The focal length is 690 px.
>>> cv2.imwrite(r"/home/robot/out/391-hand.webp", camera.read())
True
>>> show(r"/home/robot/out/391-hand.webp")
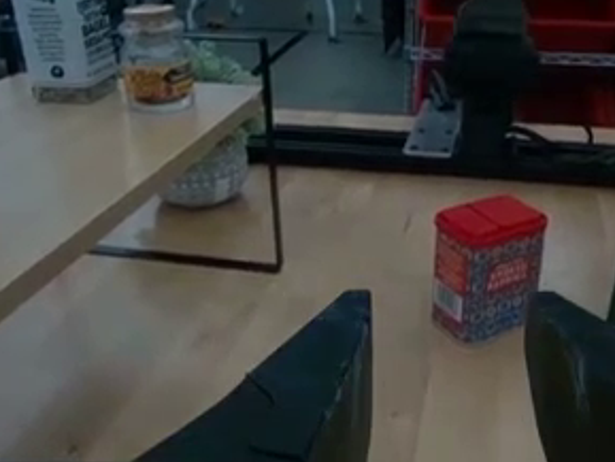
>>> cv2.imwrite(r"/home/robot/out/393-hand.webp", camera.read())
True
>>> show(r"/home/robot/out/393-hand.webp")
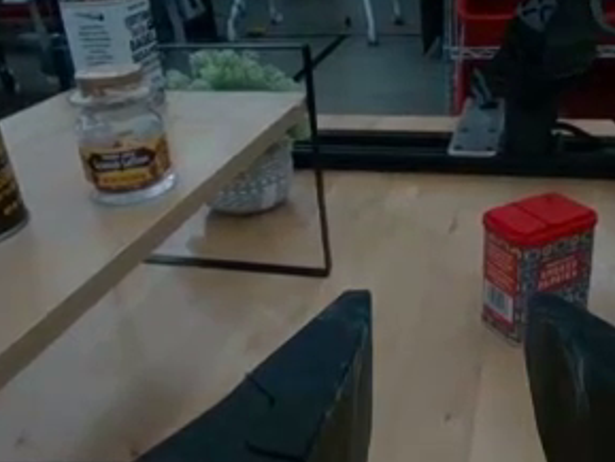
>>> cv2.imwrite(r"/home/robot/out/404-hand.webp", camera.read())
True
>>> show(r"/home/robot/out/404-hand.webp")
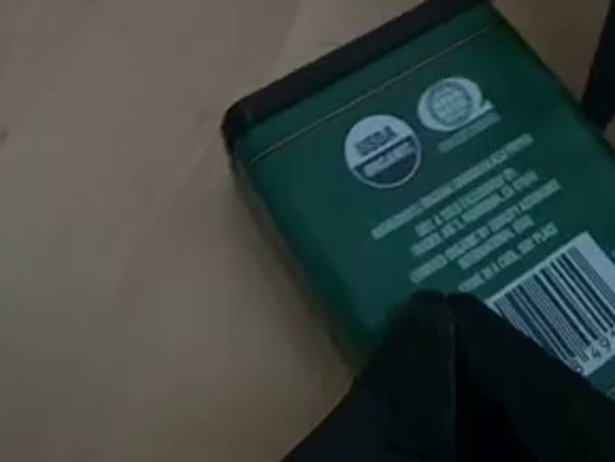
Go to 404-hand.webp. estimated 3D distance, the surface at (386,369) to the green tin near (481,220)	0.04 meters
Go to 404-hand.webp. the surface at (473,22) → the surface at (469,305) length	0.05 meters
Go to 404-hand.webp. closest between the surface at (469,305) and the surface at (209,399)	the surface at (469,305)
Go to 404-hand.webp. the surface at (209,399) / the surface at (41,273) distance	0.04 meters
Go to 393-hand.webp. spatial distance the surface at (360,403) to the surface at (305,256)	0.49 meters
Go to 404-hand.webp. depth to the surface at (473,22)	0.12 meters
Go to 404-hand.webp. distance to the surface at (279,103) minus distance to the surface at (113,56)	-0.03 meters
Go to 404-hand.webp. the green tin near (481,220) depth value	0.11 meters
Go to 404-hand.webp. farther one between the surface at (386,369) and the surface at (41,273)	the surface at (41,273)
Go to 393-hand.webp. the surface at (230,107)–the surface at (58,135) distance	0.11 meters
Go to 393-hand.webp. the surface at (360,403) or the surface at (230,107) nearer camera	the surface at (360,403)
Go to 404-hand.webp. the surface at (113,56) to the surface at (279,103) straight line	0.05 meters
